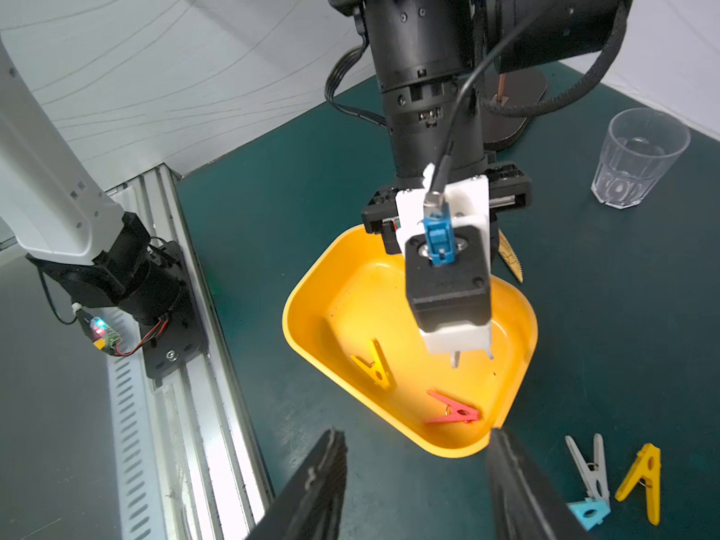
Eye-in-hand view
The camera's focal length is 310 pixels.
The z-distance from the camera to the yellow clothespin at x=646, y=466 is 11.1 in.
The z-distance from the camera to the red clothespin at x=463, y=413 is 13.0 in.
The z-distance from the camera to the grey clothespin at x=593, y=473 is 11.2 in.
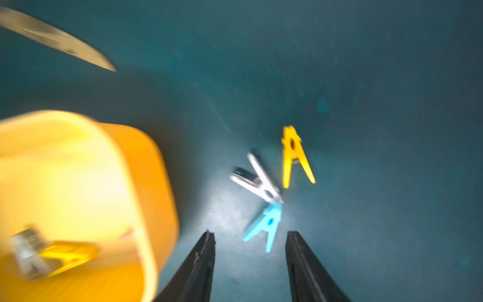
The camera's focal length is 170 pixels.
The z-distance from the camera to the yellow clothespin at x=290, y=141 is 6.8 in.
The z-distance from the camera to the light blue clothespin at x=265, y=222 is 7.0 in.
The z-distance from the camera to the shallow yellow plastic storage box at x=84, y=183 is 7.7 in.
